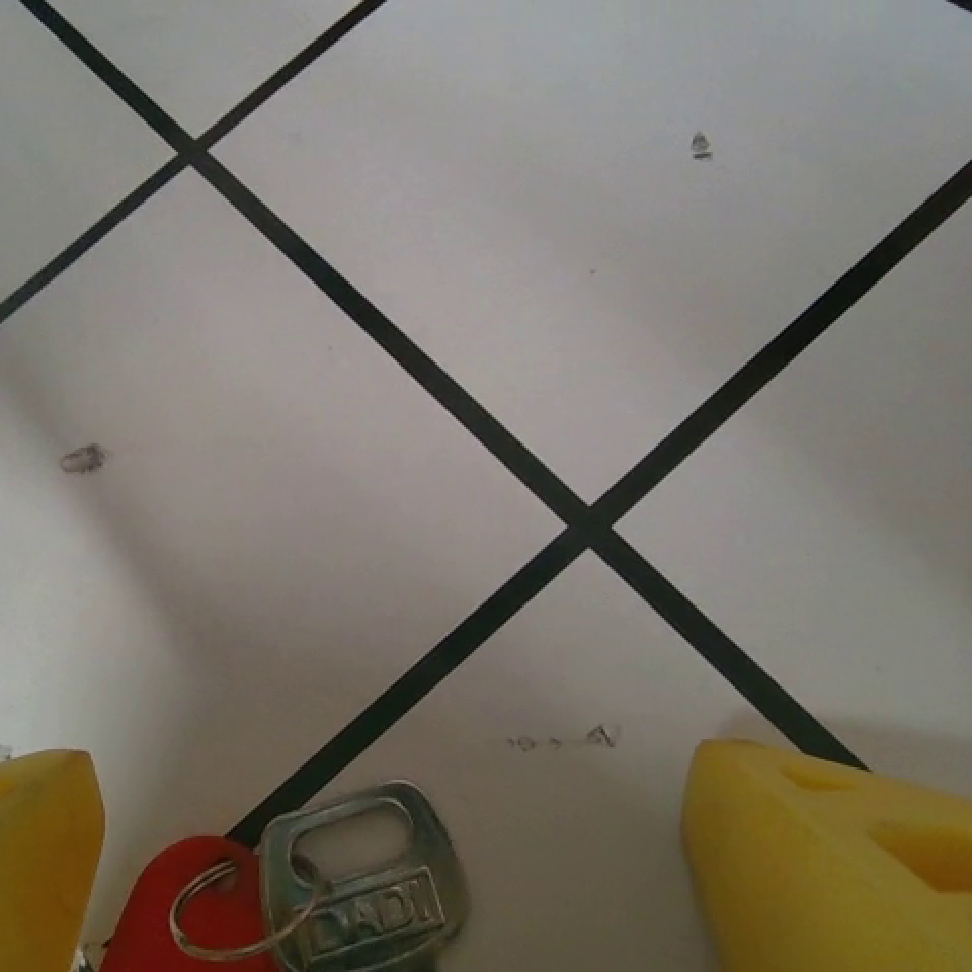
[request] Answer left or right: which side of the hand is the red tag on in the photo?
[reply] left
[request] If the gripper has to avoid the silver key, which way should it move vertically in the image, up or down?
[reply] up
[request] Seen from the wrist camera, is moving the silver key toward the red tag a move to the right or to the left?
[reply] left
